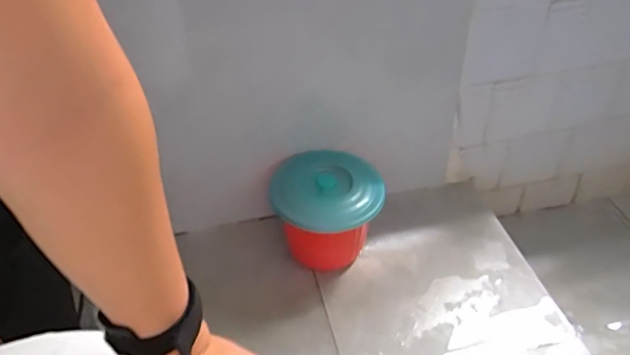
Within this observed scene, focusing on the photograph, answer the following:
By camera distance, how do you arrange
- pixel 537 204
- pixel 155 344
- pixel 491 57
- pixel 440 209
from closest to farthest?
pixel 155 344 < pixel 491 57 < pixel 440 209 < pixel 537 204

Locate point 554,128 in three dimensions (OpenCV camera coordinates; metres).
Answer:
(0.557, -0.114, 1.239)

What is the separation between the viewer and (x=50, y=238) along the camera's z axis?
25.3 centimetres

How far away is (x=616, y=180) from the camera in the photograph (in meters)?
1.317

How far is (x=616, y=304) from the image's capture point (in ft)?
3.719

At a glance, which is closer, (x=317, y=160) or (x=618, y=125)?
(x=317, y=160)

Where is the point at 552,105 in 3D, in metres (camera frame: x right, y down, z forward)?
(0.531, -0.161, 1.191)

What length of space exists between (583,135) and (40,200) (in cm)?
126.2

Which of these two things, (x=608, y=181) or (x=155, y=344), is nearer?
(x=155, y=344)

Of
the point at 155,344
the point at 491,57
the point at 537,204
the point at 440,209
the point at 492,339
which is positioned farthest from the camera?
the point at 537,204

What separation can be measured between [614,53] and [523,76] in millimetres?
222

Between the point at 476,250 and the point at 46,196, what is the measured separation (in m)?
0.939

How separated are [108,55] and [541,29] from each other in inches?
35.91

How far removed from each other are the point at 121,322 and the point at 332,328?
2.127 feet

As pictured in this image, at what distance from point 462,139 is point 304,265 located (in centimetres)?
41.8

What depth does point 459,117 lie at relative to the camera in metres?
1.083

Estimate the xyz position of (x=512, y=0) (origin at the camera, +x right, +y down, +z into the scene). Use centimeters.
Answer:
(34.5, -30.8, 92.9)

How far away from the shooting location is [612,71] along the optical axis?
1110 millimetres

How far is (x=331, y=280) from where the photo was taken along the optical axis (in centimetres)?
100.7

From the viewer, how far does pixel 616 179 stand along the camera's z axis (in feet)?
4.321

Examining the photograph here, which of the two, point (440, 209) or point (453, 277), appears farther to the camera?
point (440, 209)

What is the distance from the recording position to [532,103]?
1.186m

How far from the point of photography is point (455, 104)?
1.077 meters
